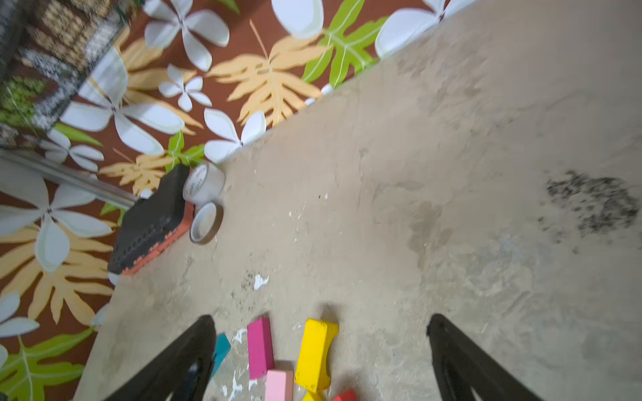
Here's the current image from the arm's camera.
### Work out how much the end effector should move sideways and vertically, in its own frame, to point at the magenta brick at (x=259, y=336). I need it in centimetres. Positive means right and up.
[-7.7, -19.6]

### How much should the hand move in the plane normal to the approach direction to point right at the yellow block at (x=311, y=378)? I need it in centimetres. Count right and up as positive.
[-0.8, -16.4]

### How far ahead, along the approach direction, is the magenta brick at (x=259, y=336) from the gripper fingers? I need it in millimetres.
128

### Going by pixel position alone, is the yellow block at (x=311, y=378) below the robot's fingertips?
yes

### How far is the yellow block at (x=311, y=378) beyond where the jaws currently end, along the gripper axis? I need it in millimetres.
65

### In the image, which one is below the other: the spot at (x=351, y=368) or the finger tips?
the spot at (x=351, y=368)

